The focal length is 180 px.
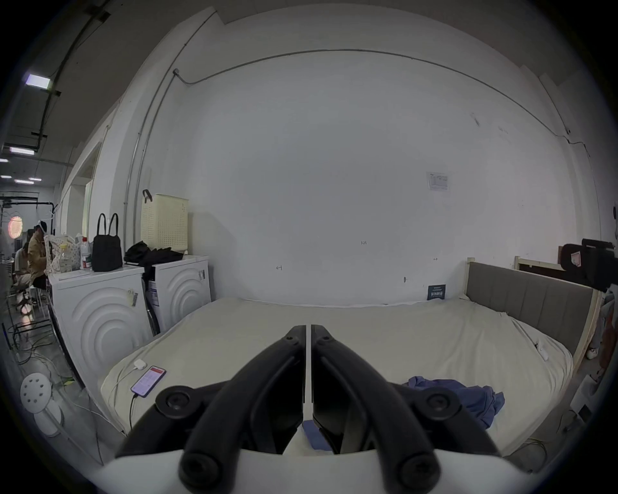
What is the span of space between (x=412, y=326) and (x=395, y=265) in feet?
1.772

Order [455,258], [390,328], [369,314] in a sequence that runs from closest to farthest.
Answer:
1. [390,328]
2. [369,314]
3. [455,258]

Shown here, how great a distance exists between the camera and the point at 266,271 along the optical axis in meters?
1.433

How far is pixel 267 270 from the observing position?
4.691 ft

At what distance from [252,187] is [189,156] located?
0.936m

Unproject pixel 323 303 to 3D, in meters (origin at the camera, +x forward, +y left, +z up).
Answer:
(1.376, -0.108, -0.434)

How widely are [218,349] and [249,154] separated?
148.1cm

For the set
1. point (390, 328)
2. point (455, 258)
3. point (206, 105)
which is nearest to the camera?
point (390, 328)

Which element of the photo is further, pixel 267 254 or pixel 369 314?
pixel 267 254

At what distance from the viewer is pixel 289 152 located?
1366mm

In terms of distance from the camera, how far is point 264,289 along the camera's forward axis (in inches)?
56.69

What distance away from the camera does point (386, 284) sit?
131.0 cm

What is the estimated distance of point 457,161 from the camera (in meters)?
1.168

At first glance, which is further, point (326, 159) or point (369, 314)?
point (326, 159)

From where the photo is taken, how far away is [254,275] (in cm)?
144.9

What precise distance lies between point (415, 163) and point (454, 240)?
0.723 meters

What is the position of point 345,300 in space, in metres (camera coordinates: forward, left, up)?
(1.353, -0.277, -0.405)

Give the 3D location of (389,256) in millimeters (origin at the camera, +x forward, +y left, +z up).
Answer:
(1300, -609, -64)

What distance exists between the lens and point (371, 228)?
1.311 meters

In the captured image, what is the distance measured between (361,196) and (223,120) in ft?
5.183

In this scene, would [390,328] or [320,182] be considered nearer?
[390,328]

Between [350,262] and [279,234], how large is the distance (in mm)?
580

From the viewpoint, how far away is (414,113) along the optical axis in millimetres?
1194
